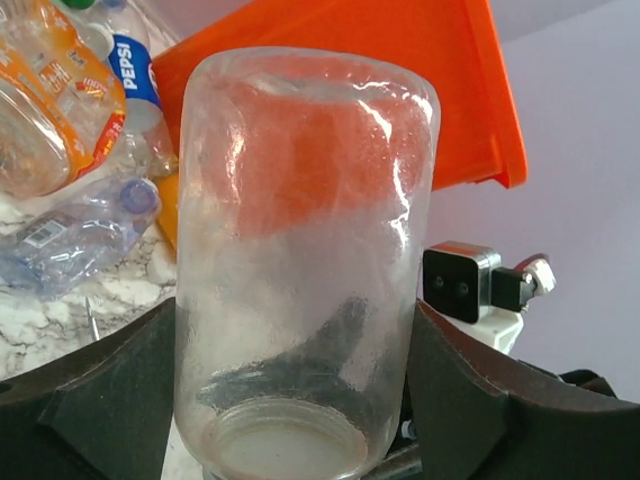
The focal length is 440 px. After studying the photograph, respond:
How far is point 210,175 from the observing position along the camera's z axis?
105 millimetres

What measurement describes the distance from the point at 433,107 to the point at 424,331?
2.25 inches

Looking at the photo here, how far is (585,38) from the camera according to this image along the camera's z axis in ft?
2.550

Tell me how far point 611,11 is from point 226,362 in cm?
94.1

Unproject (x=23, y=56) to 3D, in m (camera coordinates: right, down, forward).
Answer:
(-0.206, -0.127, 0.302)

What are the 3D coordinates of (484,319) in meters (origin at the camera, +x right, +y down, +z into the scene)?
(0.093, 0.045, 0.249)

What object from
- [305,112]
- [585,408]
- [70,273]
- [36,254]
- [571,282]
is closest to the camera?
[585,408]

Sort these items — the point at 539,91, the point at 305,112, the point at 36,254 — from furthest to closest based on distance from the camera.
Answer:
1. the point at 539,91
2. the point at 36,254
3. the point at 305,112

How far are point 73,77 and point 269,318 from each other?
0.355m

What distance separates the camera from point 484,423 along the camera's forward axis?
0.076 m

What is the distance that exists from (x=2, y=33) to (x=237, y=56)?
11.06 inches

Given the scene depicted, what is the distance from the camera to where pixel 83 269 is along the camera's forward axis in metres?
0.332

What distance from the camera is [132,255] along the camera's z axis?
42.5 centimetres

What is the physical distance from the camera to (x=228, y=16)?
1.519 ft

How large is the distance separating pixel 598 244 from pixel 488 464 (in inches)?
31.17

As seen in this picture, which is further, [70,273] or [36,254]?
[70,273]

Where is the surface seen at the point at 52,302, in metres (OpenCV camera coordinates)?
(-0.200, 0.047, 0.323)

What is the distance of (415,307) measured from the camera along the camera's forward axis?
5.10 inches

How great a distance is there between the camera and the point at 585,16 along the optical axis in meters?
0.780

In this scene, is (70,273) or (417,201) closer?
(417,201)

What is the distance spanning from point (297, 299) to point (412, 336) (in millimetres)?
39

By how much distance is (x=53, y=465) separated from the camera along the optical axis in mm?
69

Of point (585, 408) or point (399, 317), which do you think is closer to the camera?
point (585, 408)
